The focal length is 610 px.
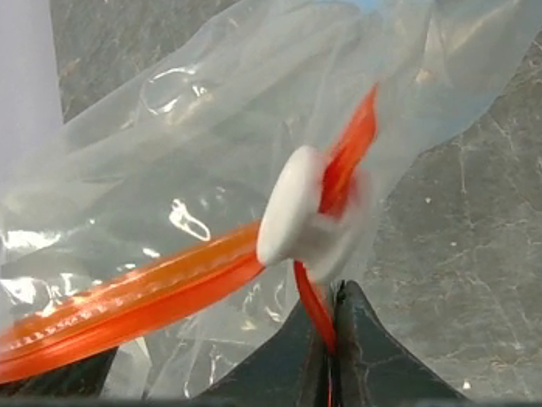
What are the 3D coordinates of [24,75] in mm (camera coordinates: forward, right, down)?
(759, -291, -152)

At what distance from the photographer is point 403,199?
0.32 m

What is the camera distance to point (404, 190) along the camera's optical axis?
0.31 meters

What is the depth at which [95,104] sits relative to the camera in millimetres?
602

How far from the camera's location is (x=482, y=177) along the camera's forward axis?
27.4cm

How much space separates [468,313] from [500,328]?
1.9 centimetres

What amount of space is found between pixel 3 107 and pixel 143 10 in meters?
0.31

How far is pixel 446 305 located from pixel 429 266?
2.2 centimetres

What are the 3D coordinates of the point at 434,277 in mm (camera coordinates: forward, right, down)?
(306, 84, 38)

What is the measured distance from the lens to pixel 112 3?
562mm

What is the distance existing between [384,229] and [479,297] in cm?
6.7

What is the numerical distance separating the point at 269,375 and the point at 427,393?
2.3 centimetres

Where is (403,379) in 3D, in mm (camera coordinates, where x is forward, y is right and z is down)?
(84, 19, 25)

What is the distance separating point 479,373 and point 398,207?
0.09m

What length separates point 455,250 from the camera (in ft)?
0.96

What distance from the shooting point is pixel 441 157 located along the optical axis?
0.29 meters

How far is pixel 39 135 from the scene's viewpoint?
2.541 ft

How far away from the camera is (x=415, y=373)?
8.6cm
